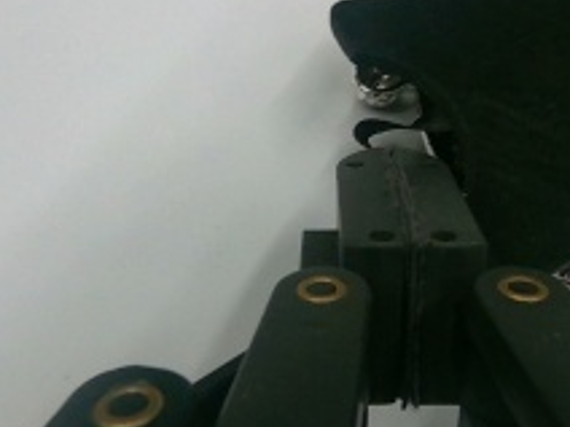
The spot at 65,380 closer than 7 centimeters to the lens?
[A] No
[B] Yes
[A]
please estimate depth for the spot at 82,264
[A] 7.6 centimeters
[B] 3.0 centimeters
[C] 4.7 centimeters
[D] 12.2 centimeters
[D]
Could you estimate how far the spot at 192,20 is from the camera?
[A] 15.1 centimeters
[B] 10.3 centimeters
[A]
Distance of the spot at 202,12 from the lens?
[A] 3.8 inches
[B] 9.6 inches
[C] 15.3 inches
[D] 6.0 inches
[D]
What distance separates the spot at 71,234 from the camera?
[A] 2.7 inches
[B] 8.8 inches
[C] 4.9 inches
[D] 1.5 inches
[C]
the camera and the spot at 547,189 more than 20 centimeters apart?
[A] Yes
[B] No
[B]
